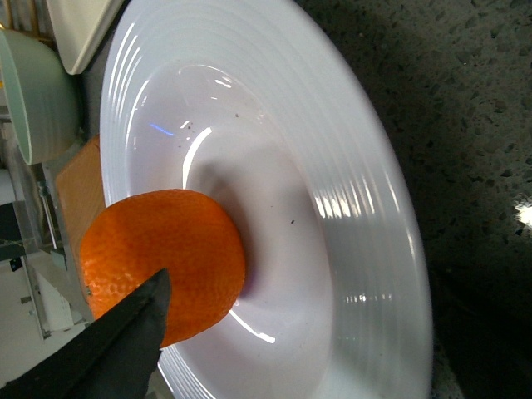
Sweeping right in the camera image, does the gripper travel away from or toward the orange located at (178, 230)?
away from
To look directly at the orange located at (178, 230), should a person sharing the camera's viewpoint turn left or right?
left
